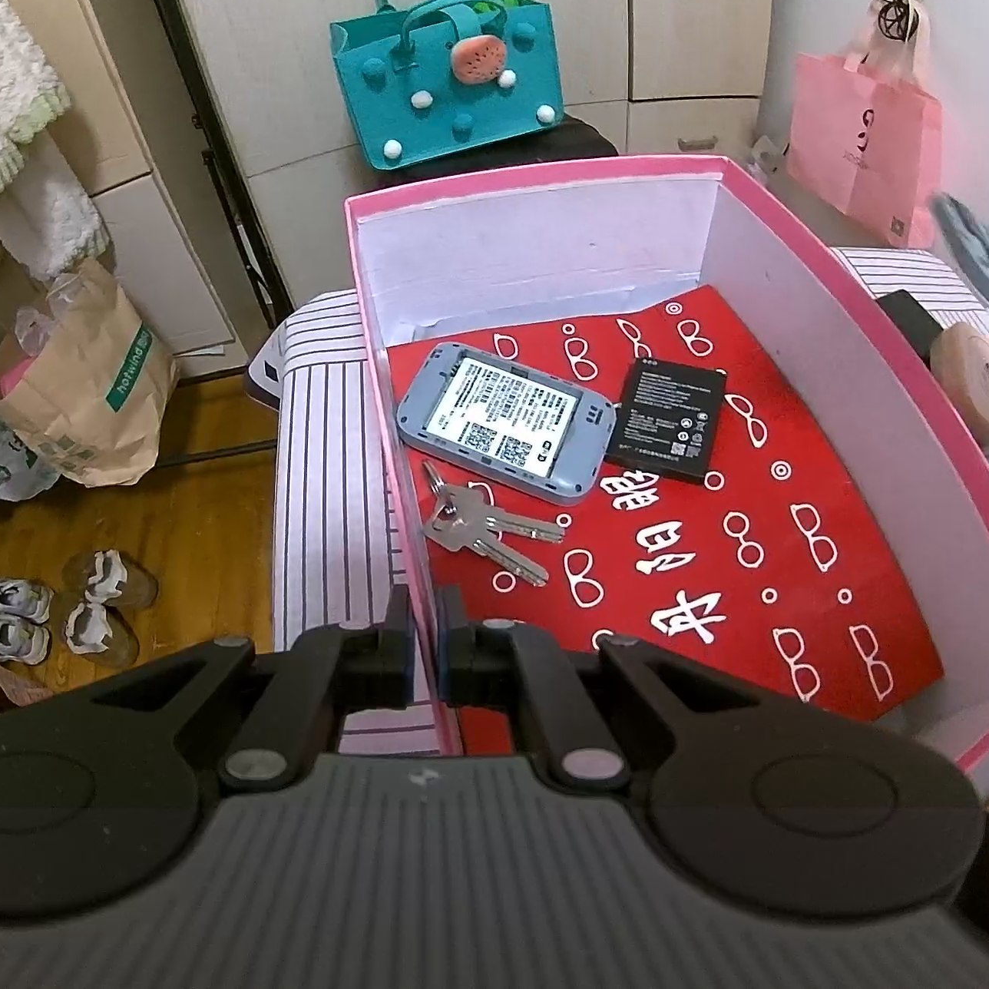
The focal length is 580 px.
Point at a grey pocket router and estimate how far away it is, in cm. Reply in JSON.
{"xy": [506, 421], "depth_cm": 26.7}
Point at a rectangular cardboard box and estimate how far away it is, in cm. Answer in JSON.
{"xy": [815, 251], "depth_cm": 20.0}
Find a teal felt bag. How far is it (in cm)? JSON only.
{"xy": [452, 91], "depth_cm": 63.8}
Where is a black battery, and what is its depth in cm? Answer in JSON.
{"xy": [671, 421], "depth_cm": 25.1}
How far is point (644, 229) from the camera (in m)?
0.274
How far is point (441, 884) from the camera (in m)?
0.044
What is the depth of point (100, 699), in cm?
6.8
